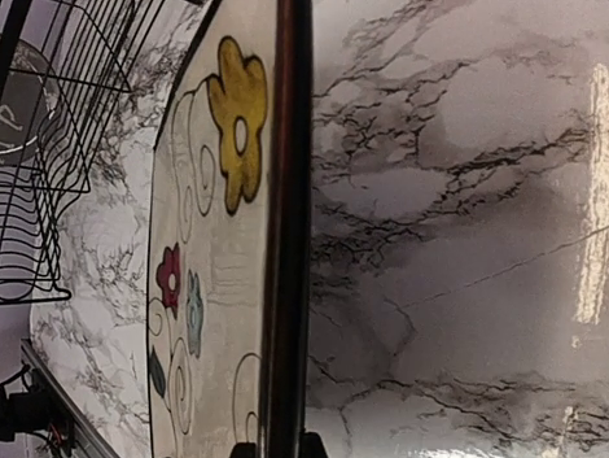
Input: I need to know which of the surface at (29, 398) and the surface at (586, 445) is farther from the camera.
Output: The surface at (29, 398).
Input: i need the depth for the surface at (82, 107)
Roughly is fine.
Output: 53 cm.
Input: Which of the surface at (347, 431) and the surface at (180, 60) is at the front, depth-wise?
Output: The surface at (347, 431).
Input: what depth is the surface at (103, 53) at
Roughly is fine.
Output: 50 cm.
